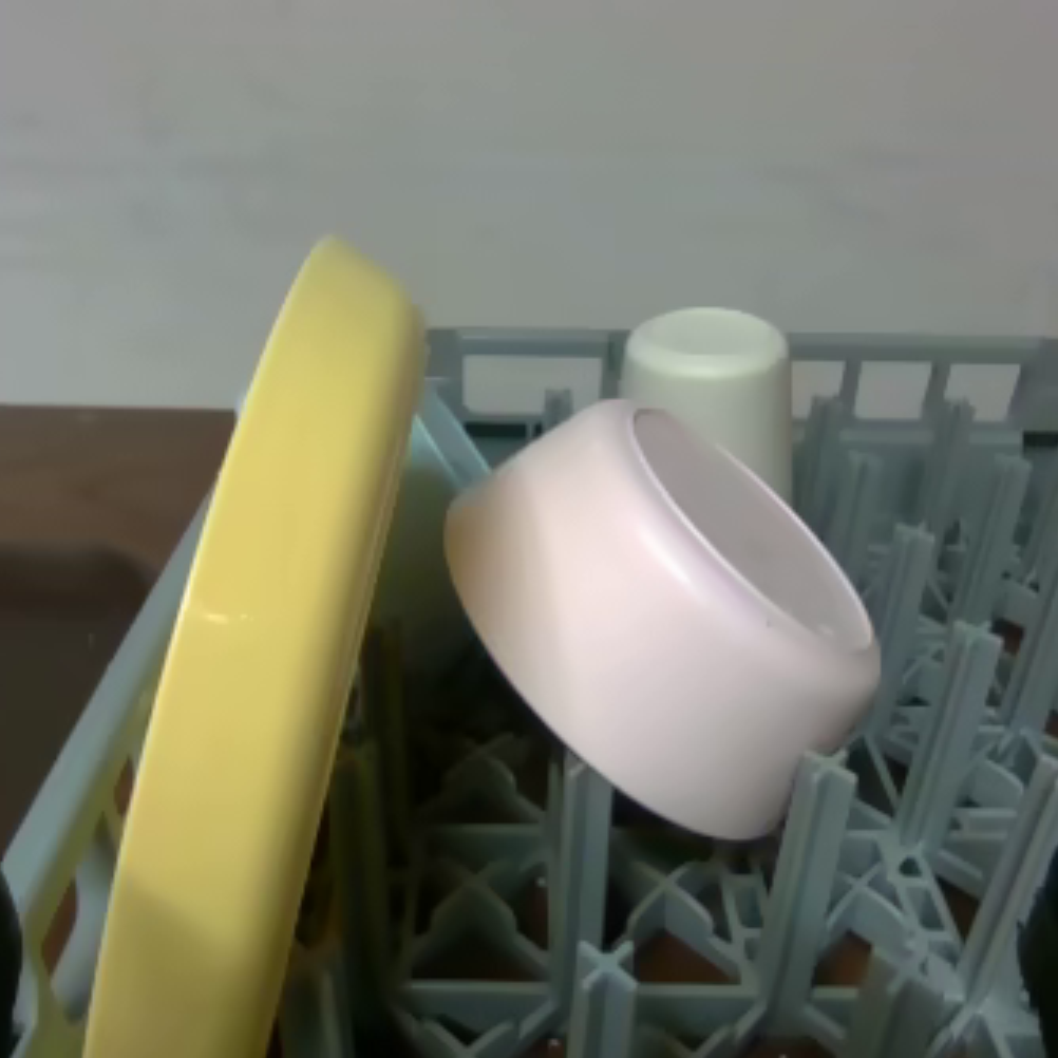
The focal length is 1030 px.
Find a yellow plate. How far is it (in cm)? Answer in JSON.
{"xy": [270, 628], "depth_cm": 13.0}
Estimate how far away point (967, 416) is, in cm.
44.9
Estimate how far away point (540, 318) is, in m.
0.581
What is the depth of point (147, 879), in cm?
12.8
